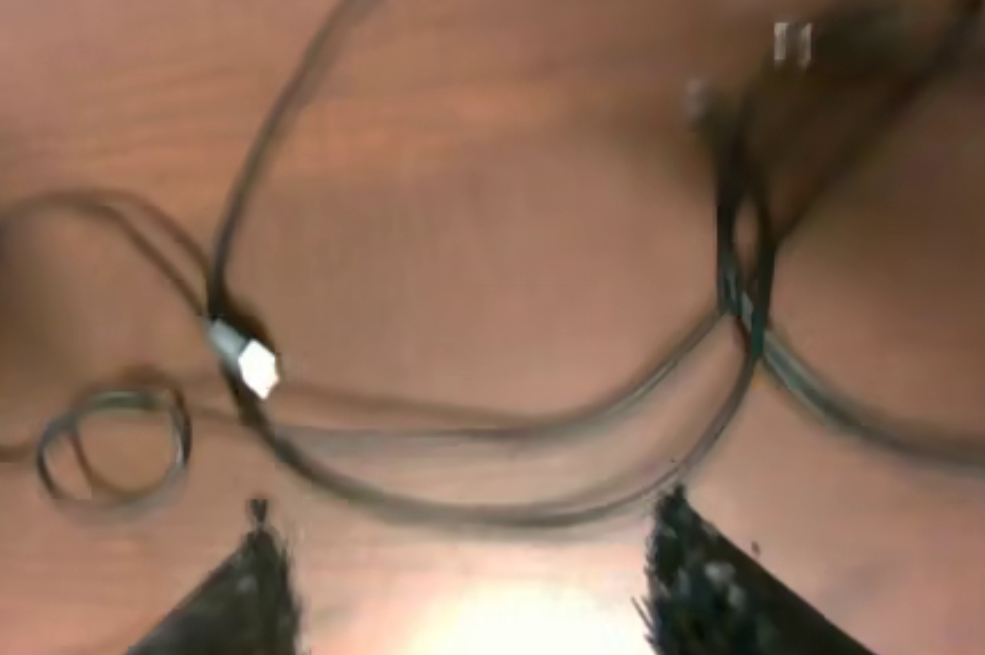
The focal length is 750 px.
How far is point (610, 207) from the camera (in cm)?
28.8
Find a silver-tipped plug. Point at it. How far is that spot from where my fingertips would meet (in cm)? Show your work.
Where the fingertips would meet: pixel (449, 594), depth ~ 9.5 cm
Silver-tipped plug: pixel (246, 356), depth ~ 31.8 cm
Ahead = object depth - fingertip depth = 31.8 - 9.5 = 22.3 cm
Right of the fingertips ~ -8.8 cm
Down from the fingertips ~ -2.0 cm
Total distance = sqrt(ahead**2 + right**2 + down**2) = sqrt(22.3**2 + (-8.8)**2 + (-2.0)**2) = 24.1 cm
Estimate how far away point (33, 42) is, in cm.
38.1
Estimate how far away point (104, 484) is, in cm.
34.5
